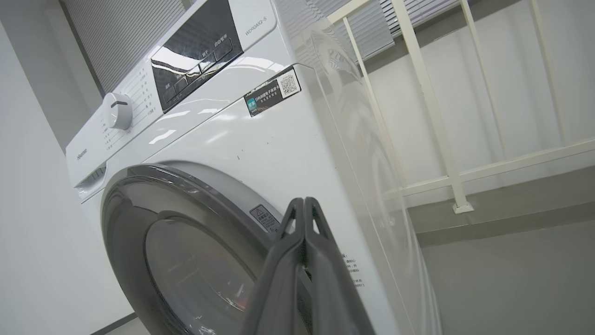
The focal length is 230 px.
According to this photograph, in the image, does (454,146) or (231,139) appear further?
(454,146)

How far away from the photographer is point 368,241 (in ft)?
0.78

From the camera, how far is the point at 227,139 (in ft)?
0.91

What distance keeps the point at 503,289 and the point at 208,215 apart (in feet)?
2.82

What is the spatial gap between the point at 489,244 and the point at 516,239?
8.4 centimetres

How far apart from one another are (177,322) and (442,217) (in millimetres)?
1024

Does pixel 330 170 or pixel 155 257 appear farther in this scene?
pixel 155 257

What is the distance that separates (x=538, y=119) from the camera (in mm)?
808

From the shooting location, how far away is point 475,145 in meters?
0.92

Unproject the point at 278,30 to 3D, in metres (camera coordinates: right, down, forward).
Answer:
(-0.017, -0.136, 0.222)

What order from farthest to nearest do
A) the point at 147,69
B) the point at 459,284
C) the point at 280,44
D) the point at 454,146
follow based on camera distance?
the point at 454,146
the point at 459,284
the point at 147,69
the point at 280,44

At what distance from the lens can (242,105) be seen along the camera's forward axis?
25.7 cm

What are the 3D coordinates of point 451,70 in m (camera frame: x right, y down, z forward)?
(0.622, -0.389, 0.883)

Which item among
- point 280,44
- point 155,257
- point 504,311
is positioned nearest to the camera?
point 280,44

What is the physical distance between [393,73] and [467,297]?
85.8cm

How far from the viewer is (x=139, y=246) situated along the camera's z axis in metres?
0.42

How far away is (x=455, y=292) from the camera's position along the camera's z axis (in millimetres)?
697

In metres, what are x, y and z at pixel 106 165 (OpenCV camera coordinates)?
(-0.340, -0.003, 0.399)

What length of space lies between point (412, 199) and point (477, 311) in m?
0.55

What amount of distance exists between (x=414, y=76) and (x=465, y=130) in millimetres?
307

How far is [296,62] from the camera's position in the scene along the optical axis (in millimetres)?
222

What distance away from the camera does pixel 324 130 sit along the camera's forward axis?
0.747ft

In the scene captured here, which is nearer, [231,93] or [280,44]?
[280,44]
